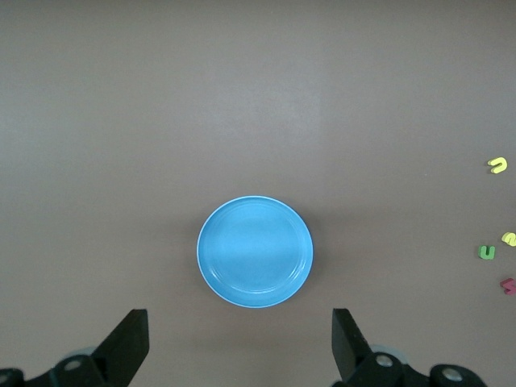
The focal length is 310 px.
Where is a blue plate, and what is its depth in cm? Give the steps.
Position in the image: (255, 249)
Opposite edges: (197, 251), (312, 251)
Apparent span = 312 − 197 = 115 px
Real span ≈ 19.6 cm
Distance from the camera = focal length × real span ÷ apparent span = 310 × 19.6 ÷ 115 = 52.8 cm
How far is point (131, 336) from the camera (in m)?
0.131
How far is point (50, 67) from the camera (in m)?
0.523
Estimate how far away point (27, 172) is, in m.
0.548
